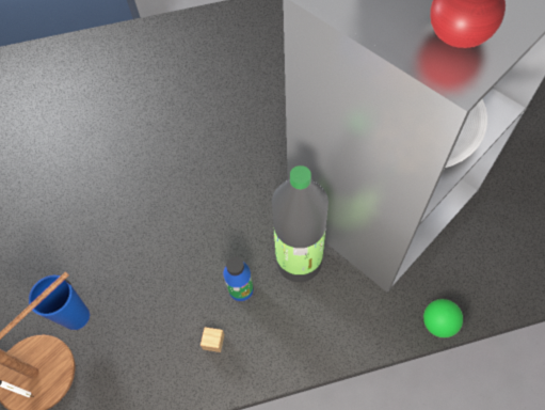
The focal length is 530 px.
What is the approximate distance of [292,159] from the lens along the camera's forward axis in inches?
35.57

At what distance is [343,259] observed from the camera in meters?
1.029

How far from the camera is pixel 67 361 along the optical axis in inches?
37.03

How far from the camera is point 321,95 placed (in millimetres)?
707

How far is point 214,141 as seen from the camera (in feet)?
3.868

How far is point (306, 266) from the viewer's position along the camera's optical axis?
94.6 centimetres

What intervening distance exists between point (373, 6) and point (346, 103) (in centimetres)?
11.9

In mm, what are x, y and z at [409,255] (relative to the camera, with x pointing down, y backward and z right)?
(97, -1018, 262)

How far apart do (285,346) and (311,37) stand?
55.1 centimetres

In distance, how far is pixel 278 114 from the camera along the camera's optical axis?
1209 millimetres

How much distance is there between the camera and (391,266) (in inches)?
35.53

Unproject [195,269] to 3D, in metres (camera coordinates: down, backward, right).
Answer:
(0.125, -1.032, -0.148)

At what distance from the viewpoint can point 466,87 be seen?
1.804 ft

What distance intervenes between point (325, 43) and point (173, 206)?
57.8 centimetres

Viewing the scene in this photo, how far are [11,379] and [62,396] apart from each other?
0.097 meters

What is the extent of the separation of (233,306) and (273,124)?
0.429 m

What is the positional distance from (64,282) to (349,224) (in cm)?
48.0

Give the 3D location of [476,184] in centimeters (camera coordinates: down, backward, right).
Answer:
(-4.2, -107.3, 41.2)
